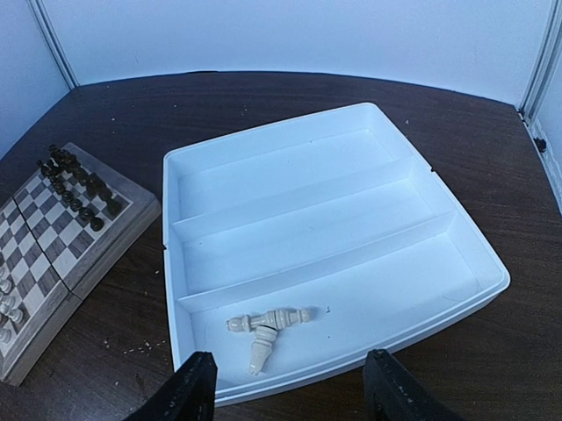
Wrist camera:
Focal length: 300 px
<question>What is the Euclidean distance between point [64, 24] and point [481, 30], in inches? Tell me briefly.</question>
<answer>The distance of point [64, 24] from point [481, 30] is about 38.8 inches.</answer>
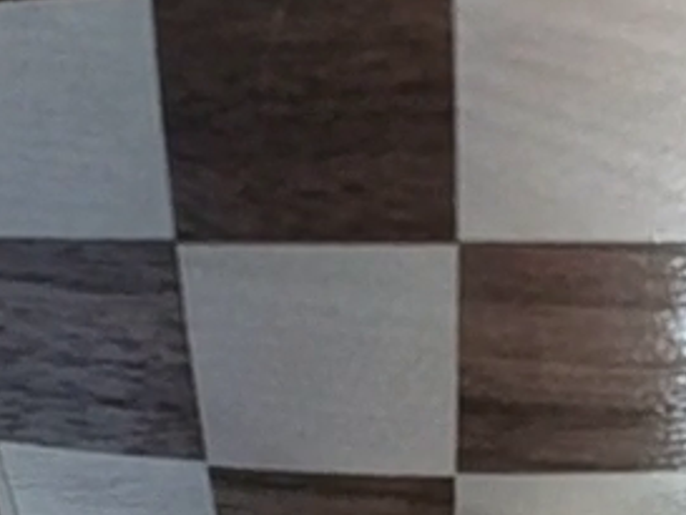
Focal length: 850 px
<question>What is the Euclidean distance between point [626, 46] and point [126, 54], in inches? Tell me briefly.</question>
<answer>The distance of point [626, 46] from point [126, 54] is about 2.0 inches.</answer>
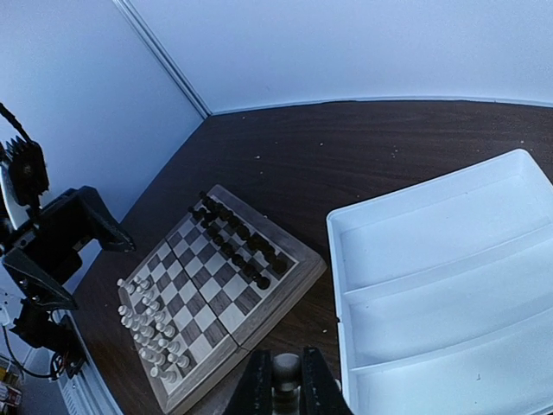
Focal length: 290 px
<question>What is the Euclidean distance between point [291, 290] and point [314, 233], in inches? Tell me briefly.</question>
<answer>The distance of point [291, 290] from point [314, 233] is about 3.8 inches.</answer>
